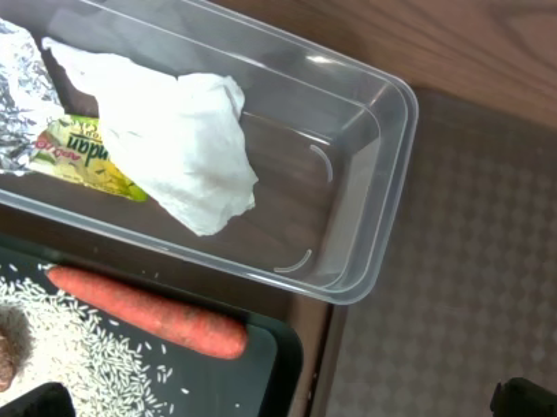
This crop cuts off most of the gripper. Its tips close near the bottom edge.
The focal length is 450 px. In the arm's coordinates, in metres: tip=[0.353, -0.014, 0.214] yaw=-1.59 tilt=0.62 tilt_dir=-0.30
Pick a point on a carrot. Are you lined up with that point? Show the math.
Carrot: pixel (197, 328)
Going straight down, the gripper lands at: (222, 338)
Offset right in the picture: about -0.016 m
Offset up in the picture: about 0.006 m
Picture right, in the arm's axes = (cos(yaw), sin(yaw)) = (cos(-1.59), sin(-1.59)) = (-0.019, -1.000)
Picture up, in the arm's axes = (-sin(yaw), cos(yaw)) = (1.000, -0.019)
Move = offset right * picture right + offset up * picture up = -0.016 * (-0.019, -1.000) + 0.006 * (1.000, -0.019) = (0.006, 0.016) m
New position = tip + move = (0.353, -0.014) + (0.006, 0.016) = (0.359, 0.002) m
Distance to move = sqrt(0.006^2 + 0.016^2) = 0.017 m
Lined up (within 0.02 m)? 0.017 < 0.02, so yes
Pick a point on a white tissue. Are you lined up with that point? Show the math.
White tissue: pixel (174, 141)
Going straight down, the gripper lands at: (222, 338)
Offset right in the picture: about -0.036 m
Offset up in the picture: about 0.126 m
Picture right, in the arm's axes = (cos(yaw), sin(yaw)) = (cos(-1.59), sin(-1.59)) = (-0.019, -1.000)
Picture up, in the arm's axes = (-sin(yaw), cos(yaw)) = (1.000, -0.019)
Move = offset right * picture right + offset up * picture up = -0.036 * (-0.019, -1.000) + 0.126 * (1.000, -0.019) = (0.127, 0.034) m
New position = tip + move = (0.353, -0.014) + (0.127, 0.034) = (0.480, 0.020) m
Distance to move = sqrt(0.127^2 + 0.034^2) = 0.131 m
Lined up (within 0.02 m)? 0.131 >= 0.02, so no
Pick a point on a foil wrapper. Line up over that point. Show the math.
Foil wrapper: pixel (0, 110)
Going straight down, the gripper lands at: (222, 338)
Offset right in the picture: about -0.146 m
Offset up in the picture: about 0.142 m
Picture right, in the arm's axes = (cos(yaw), sin(yaw)) = (cos(-1.59), sin(-1.59)) = (-0.019, -1.000)
Picture up, in the arm's axes = (-sin(yaw), cos(yaw)) = (1.000, -0.019)
Move = offset right * picture right + offset up * picture up = -0.146 * (-0.019, -1.000) + 0.142 * (1.000, -0.019) = (0.145, 0.143) m
New position = tip + move = (0.353, -0.014) + (0.145, 0.143) = (0.498, 0.129) m
Distance to move = sqrt(0.145^2 + 0.143^2) = 0.204 m
Already lined up (within 0.02 m)? 0.204 >= 0.02, so no
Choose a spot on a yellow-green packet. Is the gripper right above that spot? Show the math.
Yellow-green packet: pixel (70, 157)
Going straight down, the gripper lands at: (222, 338)
Offset right in the picture: about -0.103 m
Offset up in the picture: about 0.115 m
Picture right, in the arm's axes = (cos(yaw), sin(yaw)) = (cos(-1.59), sin(-1.59)) = (-0.019, -1.000)
Picture up, in the arm's axes = (-sin(yaw), cos(yaw)) = (1.000, -0.019)
Move = offset right * picture right + offset up * picture up = -0.103 * (-0.019, -1.000) + 0.115 * (1.000, -0.019) = (0.117, 0.101) m
New position = tip + move = (0.353, -0.014) + (0.117, 0.101) = (0.470, 0.087) m
Distance to move = sqrt(0.117^2 + 0.101^2) = 0.155 m
Lined up (within 0.02 m)? 0.155 >= 0.02, so no
